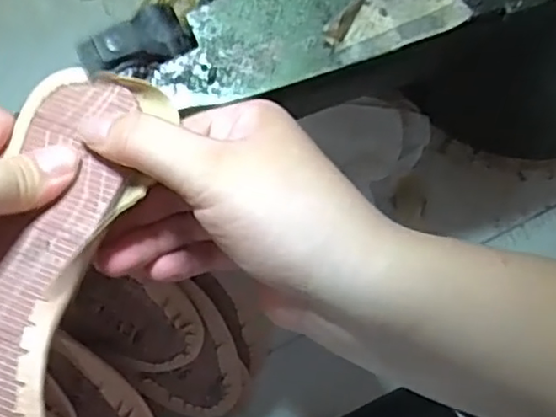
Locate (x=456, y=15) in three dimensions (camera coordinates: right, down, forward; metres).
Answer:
(0.073, -0.079, 0.279)

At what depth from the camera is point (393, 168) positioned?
0.451 metres

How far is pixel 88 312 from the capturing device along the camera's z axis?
0.386 meters

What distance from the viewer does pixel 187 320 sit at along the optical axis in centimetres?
39.1

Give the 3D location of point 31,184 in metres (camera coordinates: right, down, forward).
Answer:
(-0.094, -0.009, 0.246)

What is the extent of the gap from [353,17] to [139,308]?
211 mm

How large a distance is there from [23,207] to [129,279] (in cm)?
15.0

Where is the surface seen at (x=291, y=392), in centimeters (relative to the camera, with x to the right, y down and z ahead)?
(0.9, 12.6, 43.1)

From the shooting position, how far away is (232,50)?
27.9 centimetres

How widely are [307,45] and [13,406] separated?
18.4 centimetres

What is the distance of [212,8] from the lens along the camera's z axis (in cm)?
28.1

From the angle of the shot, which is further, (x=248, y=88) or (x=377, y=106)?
(x=377, y=106)

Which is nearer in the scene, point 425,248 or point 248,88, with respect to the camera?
point 425,248

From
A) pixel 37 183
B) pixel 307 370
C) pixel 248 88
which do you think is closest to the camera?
pixel 37 183

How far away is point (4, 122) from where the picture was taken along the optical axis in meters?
0.262

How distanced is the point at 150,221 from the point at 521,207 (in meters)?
0.289

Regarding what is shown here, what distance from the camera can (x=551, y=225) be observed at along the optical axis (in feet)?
1.488

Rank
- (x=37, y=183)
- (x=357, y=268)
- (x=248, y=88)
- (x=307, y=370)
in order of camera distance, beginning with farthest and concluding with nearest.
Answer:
(x=307, y=370), (x=248, y=88), (x=37, y=183), (x=357, y=268)

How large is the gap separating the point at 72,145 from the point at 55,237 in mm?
38

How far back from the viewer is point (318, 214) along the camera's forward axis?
0.741ft

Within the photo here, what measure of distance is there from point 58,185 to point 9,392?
81 millimetres

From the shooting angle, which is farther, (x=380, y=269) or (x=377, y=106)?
(x=377, y=106)

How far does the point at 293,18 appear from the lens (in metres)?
0.281
